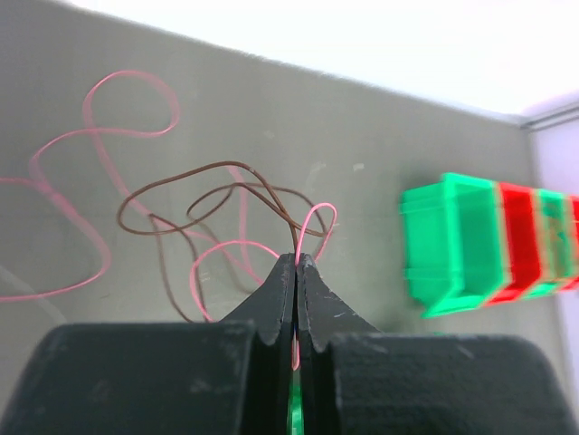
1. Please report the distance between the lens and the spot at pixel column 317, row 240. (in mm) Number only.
411
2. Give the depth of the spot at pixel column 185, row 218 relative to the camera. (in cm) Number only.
33.1
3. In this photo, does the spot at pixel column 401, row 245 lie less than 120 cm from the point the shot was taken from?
Yes
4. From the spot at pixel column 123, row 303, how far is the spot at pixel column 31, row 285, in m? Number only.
0.066
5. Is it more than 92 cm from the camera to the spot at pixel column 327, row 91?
No
